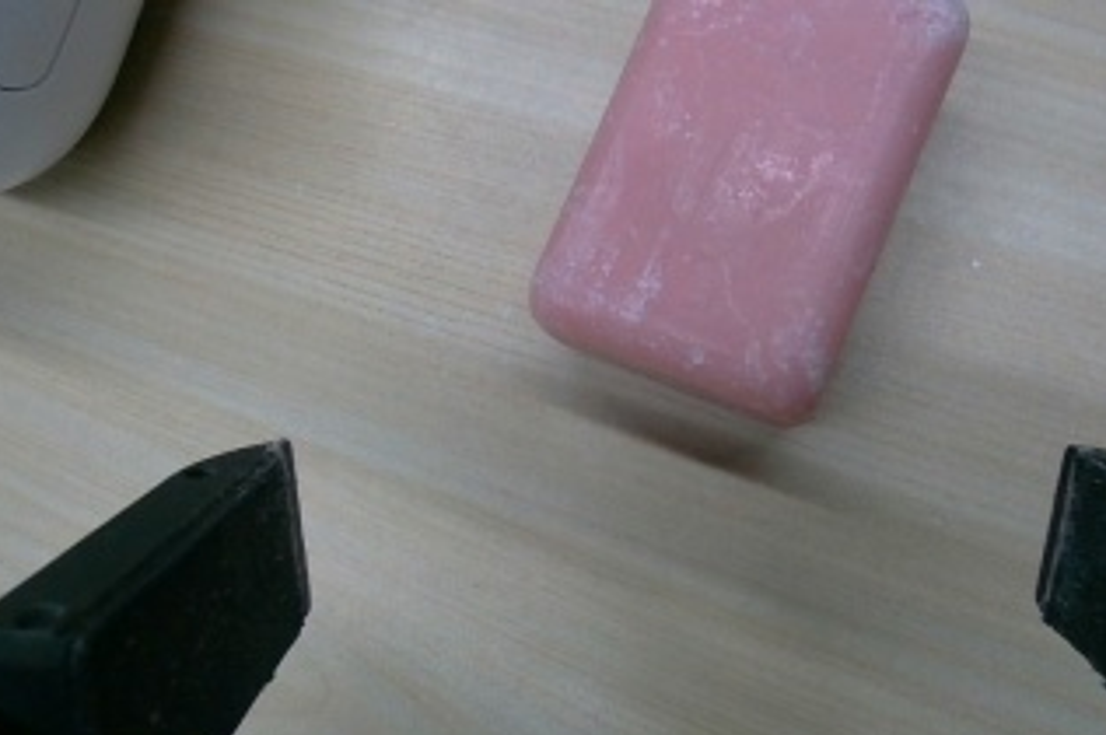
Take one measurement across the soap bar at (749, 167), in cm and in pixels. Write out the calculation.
Actual size ≈ 5.0 cm
Edges: (607, 109), (889, 224)
Size in pixels = √((889 − 607)² + (224 − 109)²) = 305 px
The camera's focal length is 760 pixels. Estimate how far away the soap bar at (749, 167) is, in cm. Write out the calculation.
Distance from the camera = focal length × actual size / size in pixels = 760 × 5.0 / 305 = 12.5 cm
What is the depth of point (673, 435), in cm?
15.0
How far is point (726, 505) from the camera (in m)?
0.146
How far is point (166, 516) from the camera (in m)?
0.072
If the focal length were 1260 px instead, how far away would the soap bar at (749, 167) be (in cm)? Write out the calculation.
Distance from the camera = focal length × actual size / size in pixels = 1260 × 5.0 / 305 = 20.7 cm
